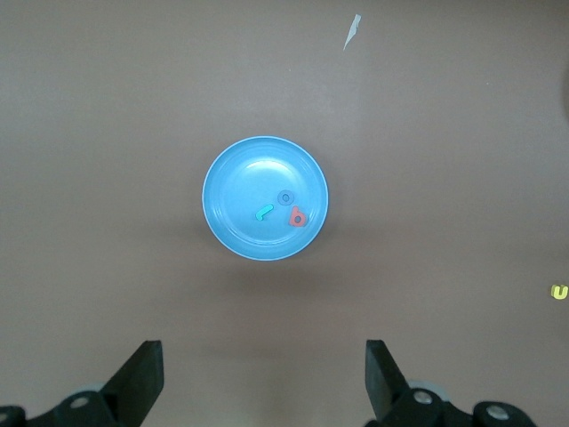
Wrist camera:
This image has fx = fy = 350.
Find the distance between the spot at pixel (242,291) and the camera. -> 59.3cm
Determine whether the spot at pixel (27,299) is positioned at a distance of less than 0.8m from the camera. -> yes
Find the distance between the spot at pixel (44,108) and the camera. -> 53.9cm
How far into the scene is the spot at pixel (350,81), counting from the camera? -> 53.6cm
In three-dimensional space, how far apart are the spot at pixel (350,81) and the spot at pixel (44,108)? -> 48.3cm
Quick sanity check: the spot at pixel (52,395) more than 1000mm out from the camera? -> no
